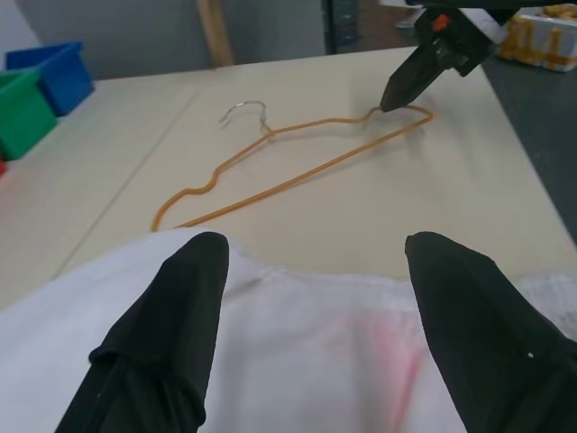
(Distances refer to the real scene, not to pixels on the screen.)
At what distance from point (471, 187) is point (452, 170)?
0.026 meters

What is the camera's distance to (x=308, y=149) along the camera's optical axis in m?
0.369

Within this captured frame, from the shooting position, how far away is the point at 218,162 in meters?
0.375

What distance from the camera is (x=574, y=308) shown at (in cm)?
18.5

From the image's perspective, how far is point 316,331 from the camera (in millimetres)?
195

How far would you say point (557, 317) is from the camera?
0.187 meters

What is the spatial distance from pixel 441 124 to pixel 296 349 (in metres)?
0.293

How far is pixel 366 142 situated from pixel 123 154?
0.281 meters

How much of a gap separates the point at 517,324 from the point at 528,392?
0.012m

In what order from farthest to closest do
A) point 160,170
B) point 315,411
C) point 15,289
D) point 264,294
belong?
point 160,170
point 15,289
point 264,294
point 315,411

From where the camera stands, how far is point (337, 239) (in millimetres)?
271

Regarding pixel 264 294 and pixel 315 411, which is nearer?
pixel 315 411

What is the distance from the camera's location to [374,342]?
0.612 ft

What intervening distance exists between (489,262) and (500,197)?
0.802 feet

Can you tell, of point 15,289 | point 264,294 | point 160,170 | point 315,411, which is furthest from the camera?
point 160,170

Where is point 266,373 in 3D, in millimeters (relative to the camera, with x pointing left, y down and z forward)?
(11, 79, 180)

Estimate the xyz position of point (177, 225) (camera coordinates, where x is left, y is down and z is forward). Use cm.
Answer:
(9.7, 0.6, 31.1)

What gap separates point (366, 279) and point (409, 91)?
0.191 m

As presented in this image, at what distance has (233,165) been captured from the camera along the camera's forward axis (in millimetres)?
366

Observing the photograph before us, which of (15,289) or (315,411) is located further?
(15,289)

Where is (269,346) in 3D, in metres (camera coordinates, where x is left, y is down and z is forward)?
(0.010, 0.069, 0.190)

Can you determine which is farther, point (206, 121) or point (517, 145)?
point (206, 121)

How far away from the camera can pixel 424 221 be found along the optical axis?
10.74 inches
